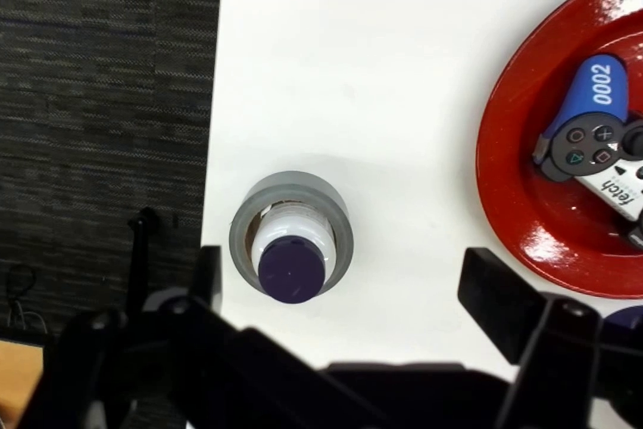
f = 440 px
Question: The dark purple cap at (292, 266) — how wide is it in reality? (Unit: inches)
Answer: 1.8 inches, roughly.

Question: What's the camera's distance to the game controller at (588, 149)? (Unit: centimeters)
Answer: Approximately 31.3 centimeters.

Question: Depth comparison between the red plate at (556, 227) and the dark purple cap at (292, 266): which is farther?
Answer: That would be the red plate.

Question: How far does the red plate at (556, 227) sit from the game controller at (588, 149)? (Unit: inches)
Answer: Around 3.1 inches, point to point.

